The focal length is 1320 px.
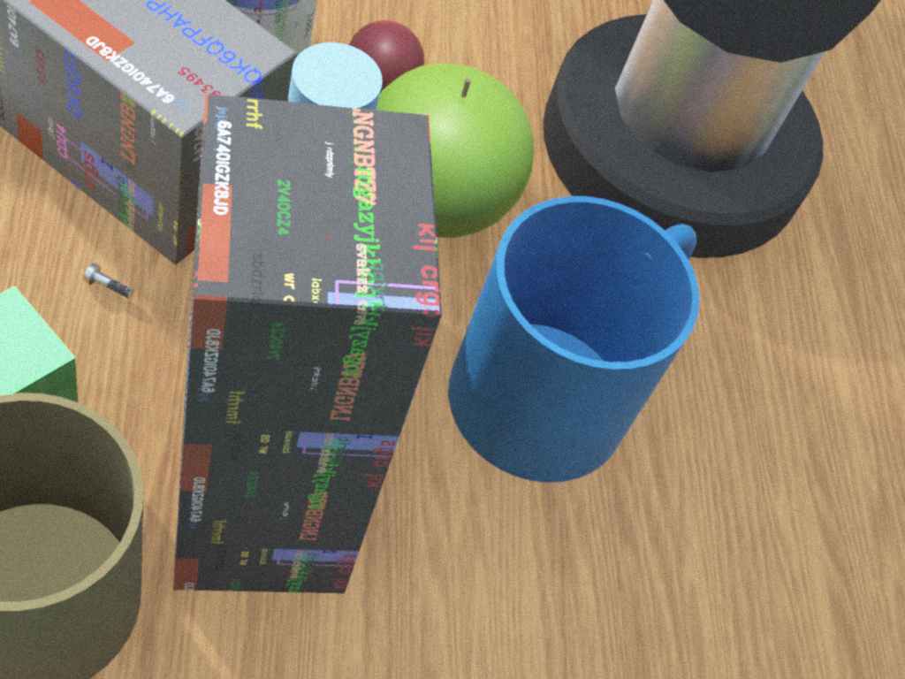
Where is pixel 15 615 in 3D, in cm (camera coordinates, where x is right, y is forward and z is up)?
(-13.8, 41.7, -8.7)

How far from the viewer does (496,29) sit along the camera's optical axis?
0.725 m

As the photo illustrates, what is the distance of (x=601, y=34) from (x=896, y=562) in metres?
0.301

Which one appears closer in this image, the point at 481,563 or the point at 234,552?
the point at 234,552

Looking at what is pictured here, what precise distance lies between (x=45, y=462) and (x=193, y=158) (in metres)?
0.139

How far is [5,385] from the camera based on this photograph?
19.84 inches

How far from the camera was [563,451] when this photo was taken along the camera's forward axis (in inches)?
21.77

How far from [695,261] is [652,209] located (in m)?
0.044

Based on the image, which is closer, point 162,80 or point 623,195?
point 162,80

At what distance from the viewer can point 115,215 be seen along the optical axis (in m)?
0.604

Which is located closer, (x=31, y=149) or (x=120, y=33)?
(x=120, y=33)

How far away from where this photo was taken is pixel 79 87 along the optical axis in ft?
1.814

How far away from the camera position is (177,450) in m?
0.550

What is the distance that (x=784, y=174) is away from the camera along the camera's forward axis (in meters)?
0.659

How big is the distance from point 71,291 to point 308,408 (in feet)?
0.722

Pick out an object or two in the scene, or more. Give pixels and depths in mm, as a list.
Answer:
- box (300, 337): 370 mm

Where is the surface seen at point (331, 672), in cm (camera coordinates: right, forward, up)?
(-4.7, 51.2, -12.9)

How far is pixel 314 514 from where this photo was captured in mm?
466
